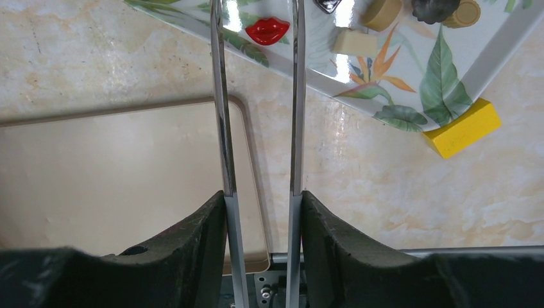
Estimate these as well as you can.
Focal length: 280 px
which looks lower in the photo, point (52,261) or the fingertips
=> point (52,261)
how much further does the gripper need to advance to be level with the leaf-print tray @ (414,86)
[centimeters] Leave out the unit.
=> 11.2
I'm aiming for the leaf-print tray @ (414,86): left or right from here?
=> right
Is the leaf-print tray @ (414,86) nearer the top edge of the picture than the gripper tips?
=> yes
